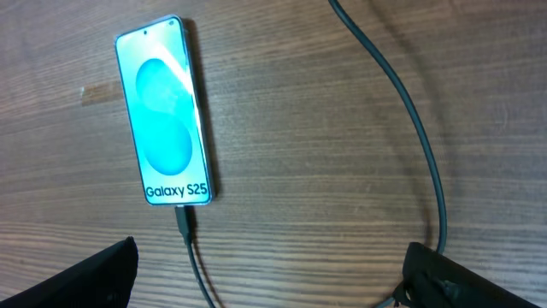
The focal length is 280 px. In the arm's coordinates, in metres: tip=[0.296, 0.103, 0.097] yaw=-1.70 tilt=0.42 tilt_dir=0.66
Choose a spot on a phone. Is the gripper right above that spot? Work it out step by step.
Phone: pixel (165, 116)
Spot straight below the gripper: (317, 182)
Offset right in the image ≈ -0.122 m
Offset up in the image ≈ 0.046 m
Image right, in the arm's axes = (cos(yaw), sin(yaw)) = (cos(-1.70), sin(-1.70)) = (-0.129, -0.992)
Image up, in the arm's axes = (-sin(yaw), cos(yaw)) = (0.992, -0.129)
Move = offset right × image right + offset up × image up = -0.122 × (-0.129, -0.992) + 0.046 × (0.992, -0.129) = (0.061, 0.115) m
Goal = tip + move = (0.296, 0.103) + (0.061, 0.115) = (0.357, 0.218) m
Length of the move = √(0.061² + 0.115²) = 0.130 m
Lined up (within 0.02 m)? 0.130 ≥ 0.02, so no
